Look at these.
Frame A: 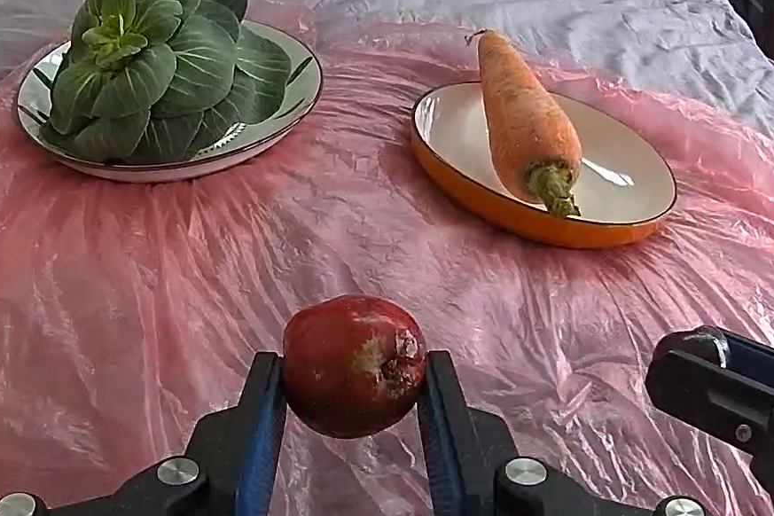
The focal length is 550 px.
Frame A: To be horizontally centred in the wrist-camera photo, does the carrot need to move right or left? left
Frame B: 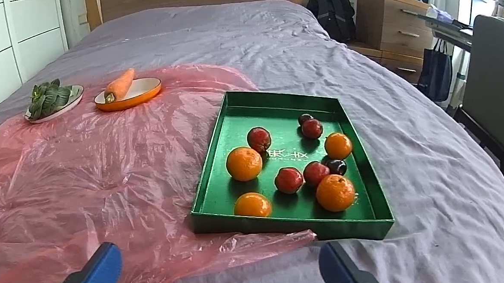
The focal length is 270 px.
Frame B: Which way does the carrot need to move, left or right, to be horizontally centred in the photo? right
